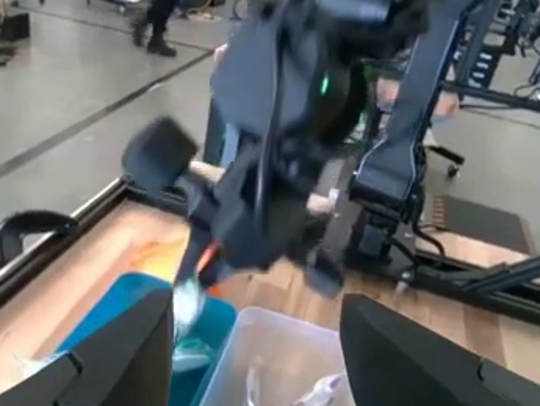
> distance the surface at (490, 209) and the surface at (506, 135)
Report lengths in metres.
1.433 meters
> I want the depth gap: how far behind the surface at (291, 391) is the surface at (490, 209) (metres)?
2.463 meters
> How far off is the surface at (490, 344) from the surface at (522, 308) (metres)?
0.084 meters
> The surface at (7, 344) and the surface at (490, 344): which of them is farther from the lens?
The surface at (490, 344)
